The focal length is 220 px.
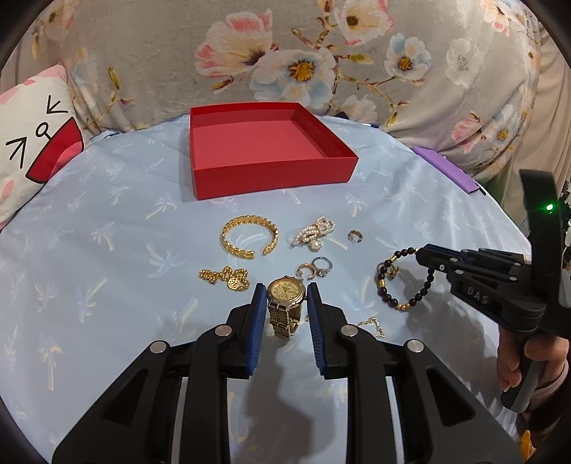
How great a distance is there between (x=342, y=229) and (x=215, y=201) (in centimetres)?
16.3

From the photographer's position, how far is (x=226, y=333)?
0.076m

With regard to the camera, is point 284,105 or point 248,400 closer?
point 248,400

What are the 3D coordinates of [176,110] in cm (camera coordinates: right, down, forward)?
(-28.2, -31.4, 45.5)

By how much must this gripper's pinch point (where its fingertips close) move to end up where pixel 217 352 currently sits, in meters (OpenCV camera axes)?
(-0.024, 0.007, -0.065)

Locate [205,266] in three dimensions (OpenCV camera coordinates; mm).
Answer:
(-75, 32, 196)

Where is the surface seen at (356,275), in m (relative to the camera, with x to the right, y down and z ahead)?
(0.072, 0.045, 0.212)

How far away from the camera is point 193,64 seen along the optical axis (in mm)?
367

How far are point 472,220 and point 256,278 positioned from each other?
1.525ft

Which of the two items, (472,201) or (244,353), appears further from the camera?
(472,201)

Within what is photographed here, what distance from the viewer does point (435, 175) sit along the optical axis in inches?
19.14

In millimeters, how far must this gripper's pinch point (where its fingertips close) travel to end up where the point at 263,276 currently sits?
71

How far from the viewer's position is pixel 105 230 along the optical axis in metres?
0.202

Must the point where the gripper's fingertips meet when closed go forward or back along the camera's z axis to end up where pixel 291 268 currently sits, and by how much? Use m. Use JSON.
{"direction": "forward", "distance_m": 0.078}

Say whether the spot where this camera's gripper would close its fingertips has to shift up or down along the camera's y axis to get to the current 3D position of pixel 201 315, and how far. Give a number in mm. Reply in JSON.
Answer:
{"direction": "down", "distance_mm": 33}

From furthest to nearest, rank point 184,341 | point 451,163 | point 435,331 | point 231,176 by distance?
1. point 451,163
2. point 231,176
3. point 435,331
4. point 184,341

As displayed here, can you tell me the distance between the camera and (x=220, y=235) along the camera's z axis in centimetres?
22.9

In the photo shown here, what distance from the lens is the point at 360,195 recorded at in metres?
0.328

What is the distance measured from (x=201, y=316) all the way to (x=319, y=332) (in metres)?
0.116

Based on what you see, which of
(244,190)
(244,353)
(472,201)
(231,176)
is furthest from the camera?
(472,201)

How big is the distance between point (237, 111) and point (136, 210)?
0.296 meters

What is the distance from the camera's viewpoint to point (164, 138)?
0.381 metres

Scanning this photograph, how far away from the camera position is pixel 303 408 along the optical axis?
0.116 m

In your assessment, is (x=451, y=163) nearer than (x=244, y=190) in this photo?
No

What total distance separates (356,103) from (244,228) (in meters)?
0.547

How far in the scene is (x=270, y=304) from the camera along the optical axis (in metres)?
0.117

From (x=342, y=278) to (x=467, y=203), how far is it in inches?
18.09
